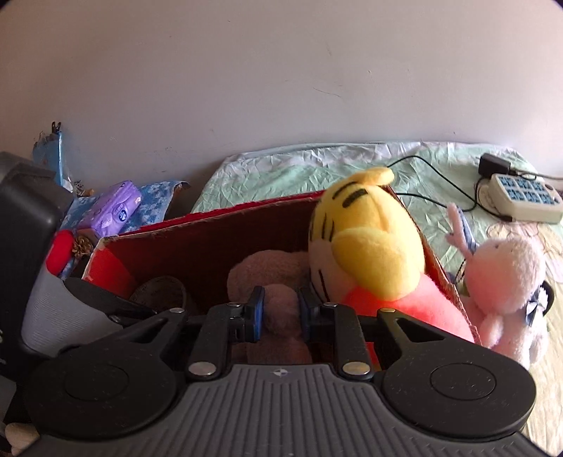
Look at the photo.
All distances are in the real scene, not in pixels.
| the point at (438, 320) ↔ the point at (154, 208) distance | 22 inches |
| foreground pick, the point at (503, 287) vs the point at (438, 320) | the point at (438, 320) |
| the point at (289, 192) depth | 18 inches |
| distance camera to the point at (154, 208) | 21 inches |
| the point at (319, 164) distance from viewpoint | 21 inches |
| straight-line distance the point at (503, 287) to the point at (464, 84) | 20 inches |
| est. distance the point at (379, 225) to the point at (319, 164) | 16 inches |
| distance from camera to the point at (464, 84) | 16 inches |
